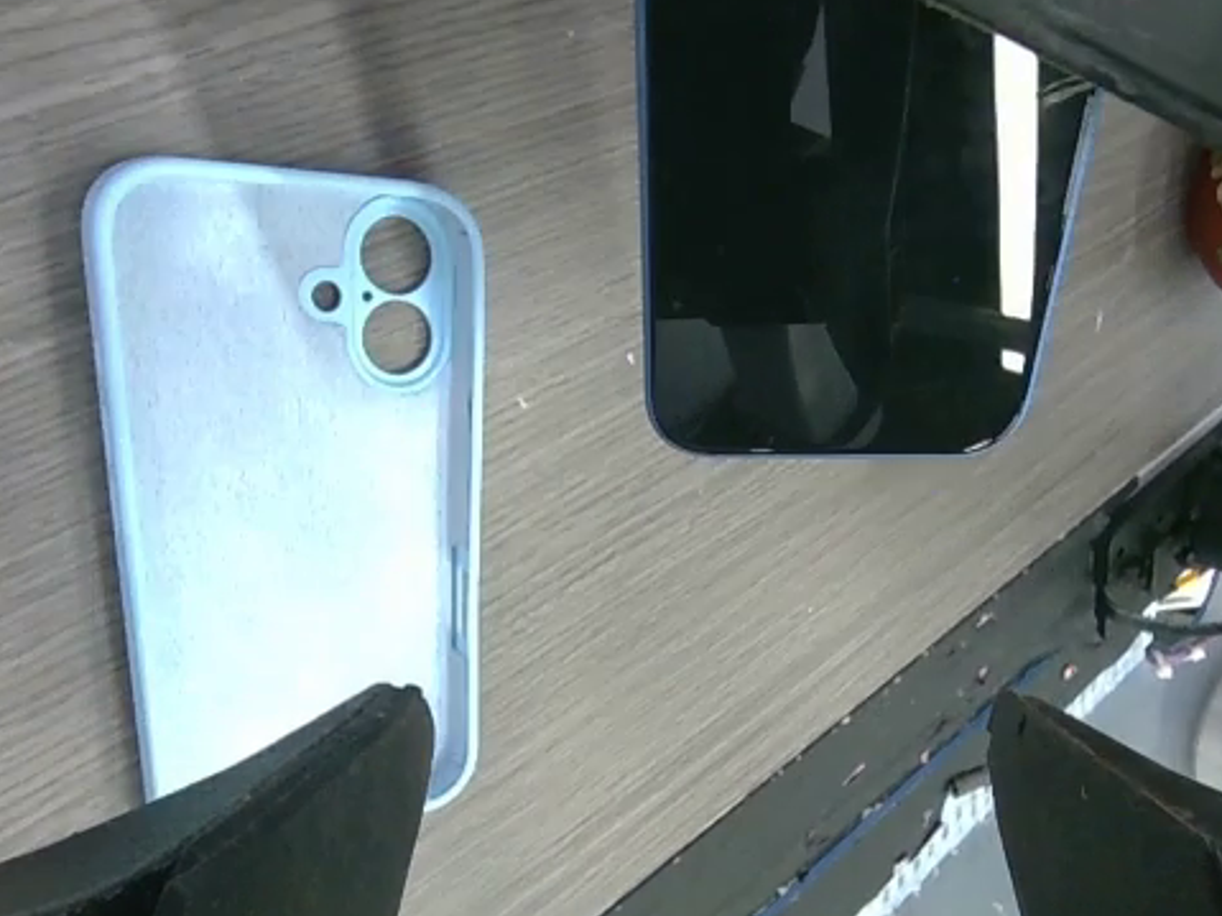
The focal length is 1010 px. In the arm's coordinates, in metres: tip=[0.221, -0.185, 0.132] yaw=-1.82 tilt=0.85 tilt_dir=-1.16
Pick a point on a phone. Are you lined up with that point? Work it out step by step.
Phone: at (843, 215)
Where the gripper would land if lowered straight down: (365, 509)
Offset right in the picture ≈ 0.039 m
Offset up in the picture ≈ 0.067 m
Picture right, in the arm's axes = (cos(yaw), sin(yaw)) = (cos(-1.82), sin(-1.82)) = (-0.247, -0.969)
Picture up, in the arm's axes = (-sin(yaw), cos(yaw)) = (0.969, -0.247)
Move = offset right * picture right + offset up * picture up = 0.039 * (-0.247, -0.969) + 0.067 * (0.969, -0.247) = (0.055, -0.054) m
Goal = tip + move = (0.221, -0.185) + (0.055, -0.054) = (0.276, -0.239) m
Length of the move = sqrt(0.055^2 + (-0.054)^2) = 0.077 m
Lined up (within 0.02 m)? 0.077 >= 0.02, so no
